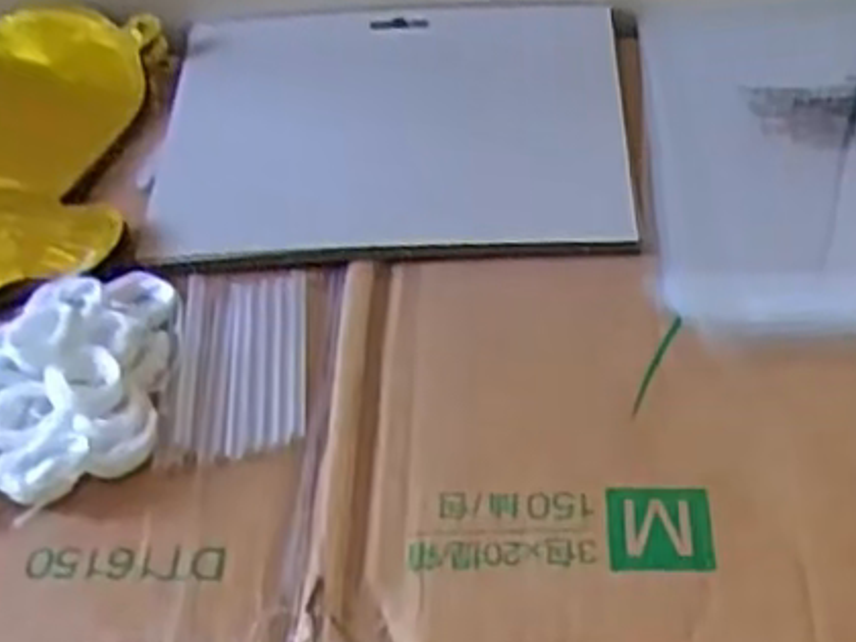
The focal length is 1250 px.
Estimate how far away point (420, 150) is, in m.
0.528
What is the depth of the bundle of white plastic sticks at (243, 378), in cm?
45.1
